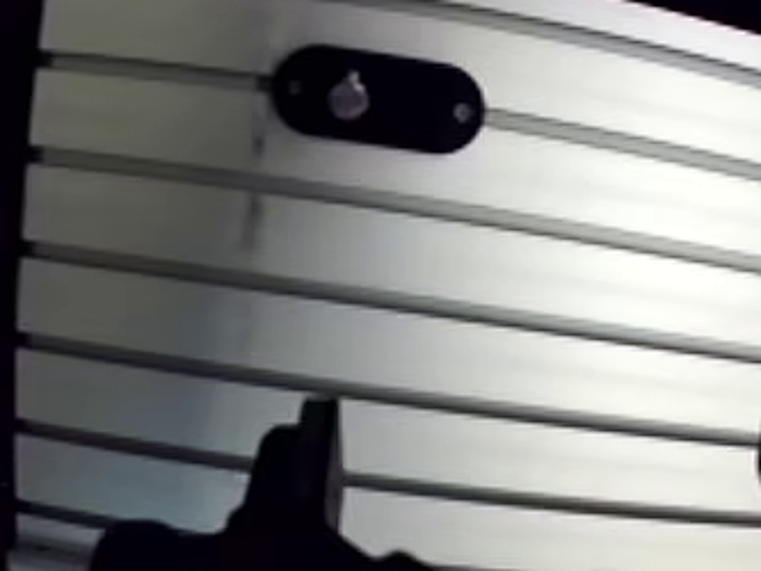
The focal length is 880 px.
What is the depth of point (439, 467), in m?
0.47
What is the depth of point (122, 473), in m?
0.46
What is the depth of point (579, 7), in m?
0.42
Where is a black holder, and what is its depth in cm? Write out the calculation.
Position in the image: (435, 110)
Endpoints: (265, 83), (483, 114)
Apparent size = sqrt((483 - 265)**2 + (114 - 83)**2) = 220 px
Physical size ~ 10.7 cm
Depth = focal length * physical size / apparent size = 880 * 10.7 / 220 = 42.8 cm
